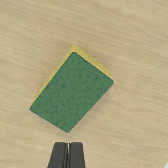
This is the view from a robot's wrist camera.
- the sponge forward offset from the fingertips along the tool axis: 7.5 centimeters
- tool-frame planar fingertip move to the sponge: right 0.0 centimeters and up 1.8 centimeters
